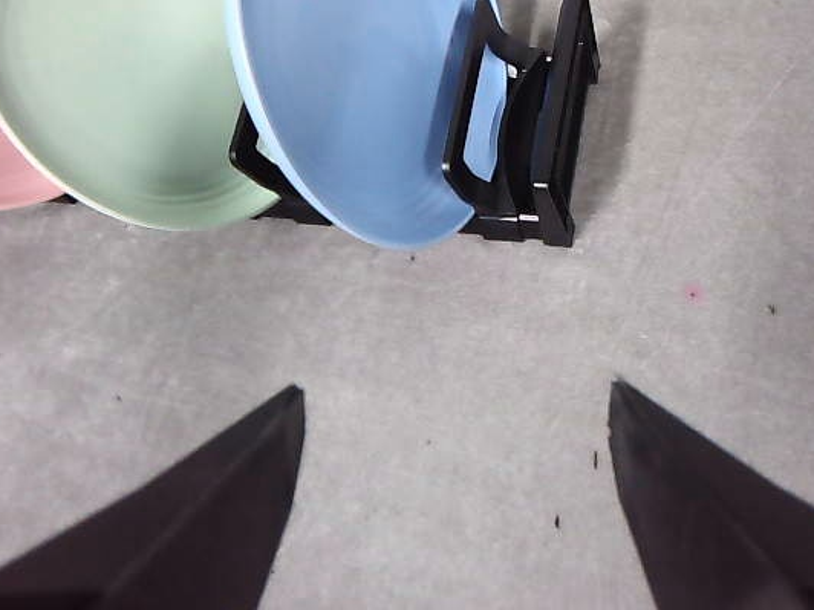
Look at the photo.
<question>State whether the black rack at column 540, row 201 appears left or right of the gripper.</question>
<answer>Right, that's it.</answer>
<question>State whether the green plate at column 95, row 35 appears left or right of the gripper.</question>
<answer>Left, that's it.</answer>
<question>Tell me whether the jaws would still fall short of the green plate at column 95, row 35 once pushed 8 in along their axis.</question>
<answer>Yep.</answer>
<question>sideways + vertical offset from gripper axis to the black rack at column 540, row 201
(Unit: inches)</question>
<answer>Shift 1.6 in right and 1.1 in down.</answer>
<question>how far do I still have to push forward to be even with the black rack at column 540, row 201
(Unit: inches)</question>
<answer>The black rack at column 540, row 201: 8.2 in.</answer>
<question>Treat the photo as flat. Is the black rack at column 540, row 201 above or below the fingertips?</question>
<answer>In the photo, the black rack at column 540, row 201 is above the fingertips.</answer>
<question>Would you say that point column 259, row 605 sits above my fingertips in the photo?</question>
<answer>Nope.</answer>
